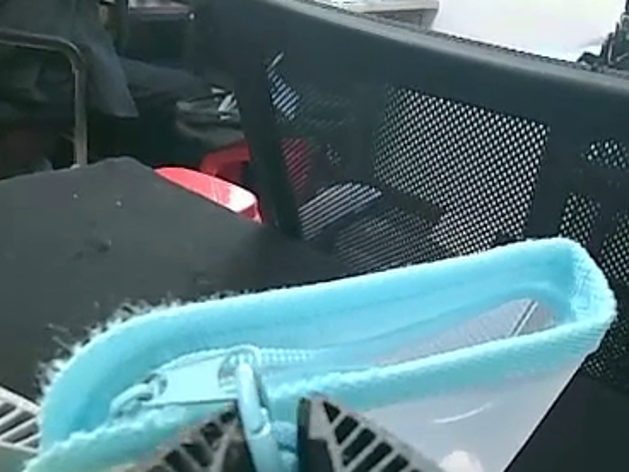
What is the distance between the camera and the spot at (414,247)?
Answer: 57 centimeters.
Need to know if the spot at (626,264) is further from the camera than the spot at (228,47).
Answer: No.
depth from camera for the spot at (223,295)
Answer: 54 centimeters.
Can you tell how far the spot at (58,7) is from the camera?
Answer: 157 centimeters.
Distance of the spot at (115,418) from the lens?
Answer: 15 centimeters.
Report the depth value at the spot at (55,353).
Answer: 46 centimeters.
